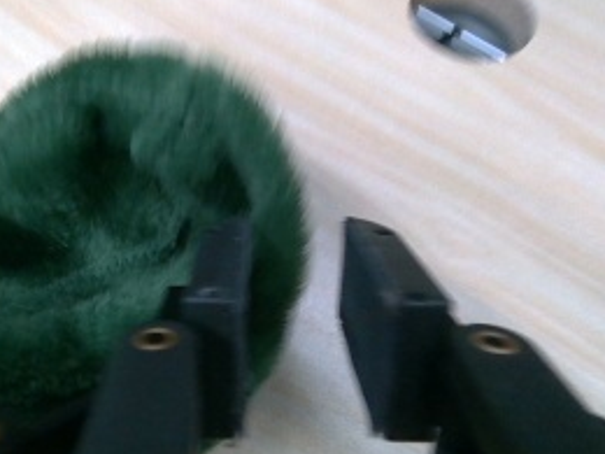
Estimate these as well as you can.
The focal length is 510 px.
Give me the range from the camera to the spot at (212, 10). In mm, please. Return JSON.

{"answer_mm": 203}

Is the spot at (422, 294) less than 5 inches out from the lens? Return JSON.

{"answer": true}

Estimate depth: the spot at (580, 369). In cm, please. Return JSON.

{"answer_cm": 15.8}

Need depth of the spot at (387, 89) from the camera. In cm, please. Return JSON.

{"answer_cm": 19.4}

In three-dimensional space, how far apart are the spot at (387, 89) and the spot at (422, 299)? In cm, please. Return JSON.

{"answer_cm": 13.4}

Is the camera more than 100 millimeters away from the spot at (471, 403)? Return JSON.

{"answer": false}

